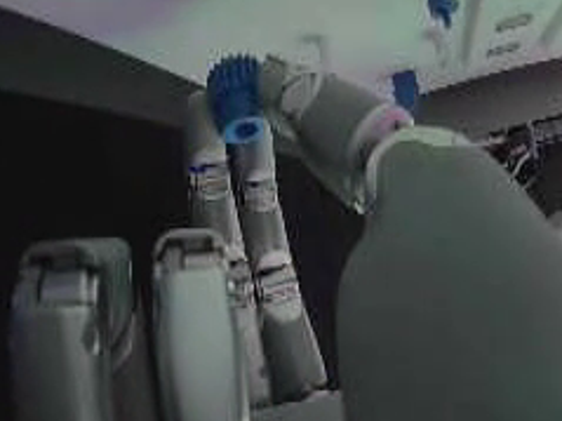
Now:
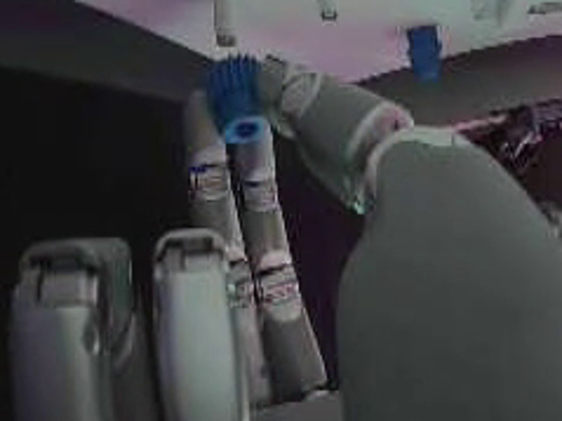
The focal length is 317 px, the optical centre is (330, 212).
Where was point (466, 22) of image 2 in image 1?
[436, 68]
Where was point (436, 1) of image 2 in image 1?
[409, 54]
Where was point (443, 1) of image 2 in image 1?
[415, 54]
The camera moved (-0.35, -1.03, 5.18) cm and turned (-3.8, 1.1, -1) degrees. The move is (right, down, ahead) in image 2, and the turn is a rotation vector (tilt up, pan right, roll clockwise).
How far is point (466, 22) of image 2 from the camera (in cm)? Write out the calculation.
Same point in image 1: (436, 68)
Lens distortion: too large to triangulate
Depth by eye ≈ 17.8 cm
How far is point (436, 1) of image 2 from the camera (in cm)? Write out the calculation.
Same point in image 1: (409, 54)
Lens distortion: too large to triangulate
Depth by eye ≈ 15.1 cm
